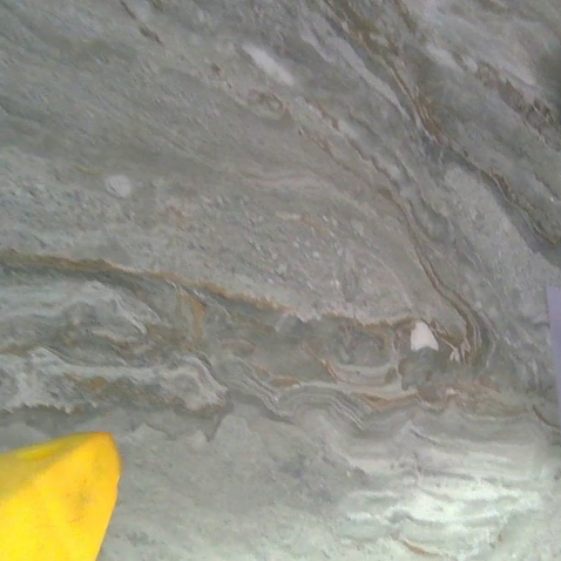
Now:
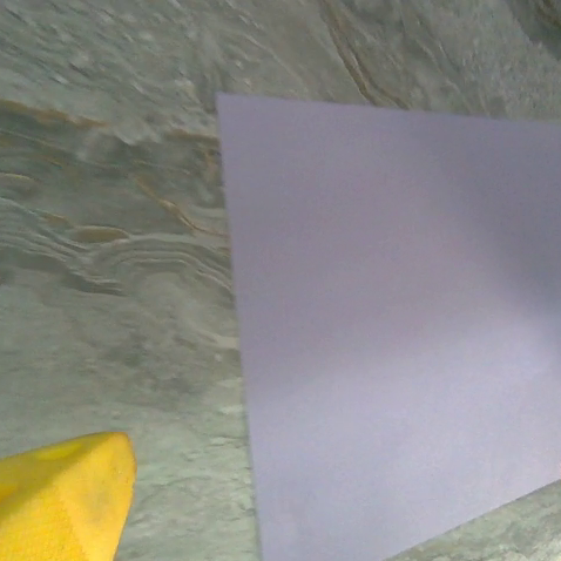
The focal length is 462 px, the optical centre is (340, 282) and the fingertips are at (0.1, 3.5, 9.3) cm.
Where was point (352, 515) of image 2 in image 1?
out of view
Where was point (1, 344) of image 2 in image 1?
[223, 456]
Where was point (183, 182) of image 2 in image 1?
[332, 347]
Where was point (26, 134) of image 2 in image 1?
[249, 314]
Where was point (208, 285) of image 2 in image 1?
[344, 420]
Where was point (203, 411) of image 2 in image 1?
[337, 516]
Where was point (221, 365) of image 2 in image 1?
[350, 480]
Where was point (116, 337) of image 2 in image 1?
[288, 455]
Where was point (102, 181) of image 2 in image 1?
[288, 345]
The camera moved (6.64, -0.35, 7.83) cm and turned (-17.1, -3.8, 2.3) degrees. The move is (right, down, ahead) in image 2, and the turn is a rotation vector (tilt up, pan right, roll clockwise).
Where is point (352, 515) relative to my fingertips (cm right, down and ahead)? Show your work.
Match in image 1: out of view, so can't triangulate
Depth by eye ≈ 19.4 cm
Right of the camera = (x - centre x) · depth / focal length = (352 - 340) · 19.4 / 462 = 0.5 cm
Down from the camera = (y - centre y) · depth / focal length = (515 - 282) · 19.4 / 462 = 9.8 cm
From the fingertips = (right, down, depth) - fingertips = (0.5, 9.8, 19.4) - (0.1, 3.5, 9.3) = (0.4, 6.3, 10.1) cm
Between the fingers? no
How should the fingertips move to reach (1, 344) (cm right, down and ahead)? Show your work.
Match in image 1: (223, 456)
Lens distortion: small
With the camera's turn undone = (223, 456) rotated by (17.1, 3.8, -2.3) degrees = (265, 313)
Disparity in x = 265 - 1 = 264 px
Pixels from centre = 265 - 340 = -75 px
Depth = (focal length · move right - pixels from centre · move ahead) / disparity = (462 · 6.64 - (-75) · 7.83) / 264 = (3067.68 - (-587.25)) / 264 = 3654.93 / 264 = 13.8 cm
Right of the camera = (x - centre x) · depth / focal length = (1 - 340) · 13.8 / 462 = -10.1 cm
Down from the camera = (y - centre y) · depth / focal length = (344 - 282) · 13.8 / 462 = 1.9 cm
From the fingertips = (right, down, depth) - fingertips = (-10.1, 1.9, 13.8) - (0.1, 3.5, 9.3) = (-10.2, -1.6, 4.5) cm
Between the fingers? no
